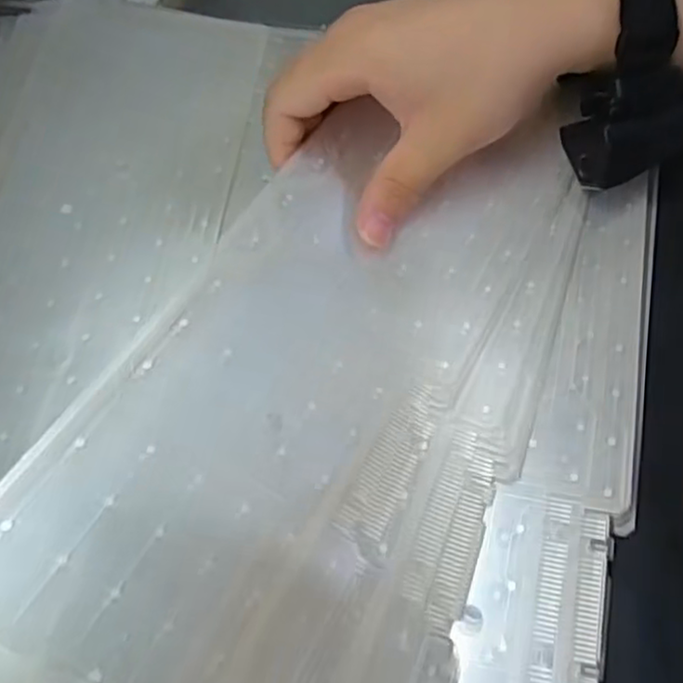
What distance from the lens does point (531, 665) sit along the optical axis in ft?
0.840

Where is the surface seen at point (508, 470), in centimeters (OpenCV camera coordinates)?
(6.8, 4.8, 27.1)

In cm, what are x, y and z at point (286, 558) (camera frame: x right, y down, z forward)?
(-1.4, 7.0, 26.1)

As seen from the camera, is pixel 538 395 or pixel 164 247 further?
pixel 164 247

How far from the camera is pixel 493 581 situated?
266 millimetres

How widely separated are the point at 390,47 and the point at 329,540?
183 mm

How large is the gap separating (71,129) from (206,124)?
64 mm

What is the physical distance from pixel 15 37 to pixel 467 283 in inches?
11.43

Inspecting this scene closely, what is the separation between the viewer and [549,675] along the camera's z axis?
0.833ft

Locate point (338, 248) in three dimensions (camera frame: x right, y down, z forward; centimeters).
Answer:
(0.1, -4.1, 29.2)

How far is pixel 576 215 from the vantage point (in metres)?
0.285

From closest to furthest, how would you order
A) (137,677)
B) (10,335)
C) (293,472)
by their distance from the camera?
(137,677)
(293,472)
(10,335)

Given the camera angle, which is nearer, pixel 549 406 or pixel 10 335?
pixel 549 406

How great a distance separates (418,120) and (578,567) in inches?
7.17

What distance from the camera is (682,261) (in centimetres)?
27.9

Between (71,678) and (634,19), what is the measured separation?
29.1 centimetres

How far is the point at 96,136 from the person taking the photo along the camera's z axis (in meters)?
0.360

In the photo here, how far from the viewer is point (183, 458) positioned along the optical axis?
0.263m

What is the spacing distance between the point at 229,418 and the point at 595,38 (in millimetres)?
204

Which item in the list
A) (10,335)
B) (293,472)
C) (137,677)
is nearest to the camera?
(137,677)

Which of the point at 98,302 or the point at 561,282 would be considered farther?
the point at 98,302

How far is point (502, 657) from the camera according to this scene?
0.259 meters

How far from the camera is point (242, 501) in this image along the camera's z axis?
0.862 feet
